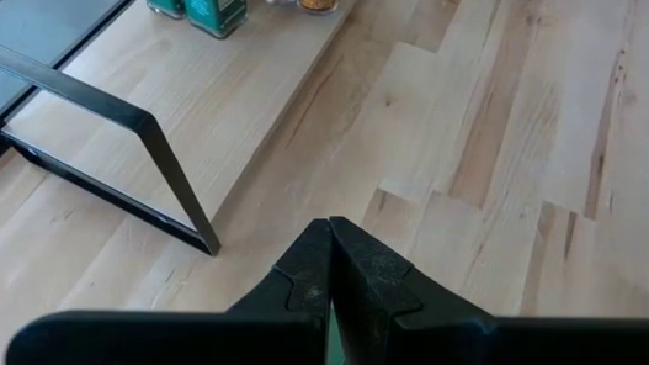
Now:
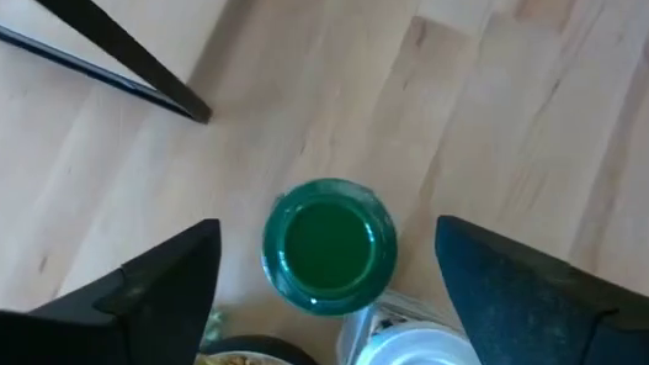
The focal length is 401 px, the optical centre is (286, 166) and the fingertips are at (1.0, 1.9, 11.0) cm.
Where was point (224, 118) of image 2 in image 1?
[229, 254]
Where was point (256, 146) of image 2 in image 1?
[253, 278]
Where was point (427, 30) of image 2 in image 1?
[386, 199]
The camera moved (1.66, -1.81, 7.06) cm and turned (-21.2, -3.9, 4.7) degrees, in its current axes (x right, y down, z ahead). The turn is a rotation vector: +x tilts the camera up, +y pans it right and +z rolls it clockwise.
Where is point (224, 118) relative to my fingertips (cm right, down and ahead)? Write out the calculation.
Same point in image 1: (229, 254)
Lens distortion: small
Without the rotation = (229, 254) rotated by (21.2, 3.9, -4.7) degrees = (259, 107)
Disparity in x = 259 - 224 = 35 px
Pixels from centre = 259 - 286 = -27 px
Depth = (focal length * move right - pixels from centre * move ahead) / disparity = (401 * 1.66 - (-27) * 7.06) / 35 = (665.66 - (-190.62)) / 35 = 856.28 / 35 = 24.5 cm
Right of the camera = (x - centre x) * depth / focal length = (224 - 286) * 24.5 / 401 = -3.8 cm
Down from the camera = (y - centre y) * depth / focal length = (118 - 166) * 24.5 / 401 = -2.9 cm
Offset = (right, down, depth) - fingertips = (-3.8, -2.9, 24.5) - (1.0, 1.9, 11.0) = (-4.8, -4.8, 13.5) cm
Would closing now pinch that exact spot? no
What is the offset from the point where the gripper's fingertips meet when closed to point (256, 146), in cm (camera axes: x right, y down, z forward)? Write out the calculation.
Same point in image 1: (253, 278)
Lens distortion: small
Without the rotation = (253, 278) rotated by (21.2, 3.9, -4.7) degrees = (284, 128)
Disparity in x = 284 - 256 = 28 px
Pixels from centre = 284 - 286 = -2 px
Depth = (focal length * move right - pixels from centre * move ahead) / disparity = (401 * 1.66 - (-2) * 7.06) / 28 = (665.66 - (-14.12)) / 28 = 679.78 / 28 = 24.3 cm
Right of the camera = (x - centre x) * depth / focal length = (256 - 286) * 24.3 / 401 = -1.8 cm
Down from the camera = (y - centre y) * depth / focal length = (146 - 166) * 24.3 / 401 = -1.2 cm
Offset = (right, down, depth) - fingertips = (-1.8, -1.2, 24.3) - (1.0, 1.9, 11.0) = (-2.8, -3.1, 13.3) cm
Would closing now pinch that exact spot? no
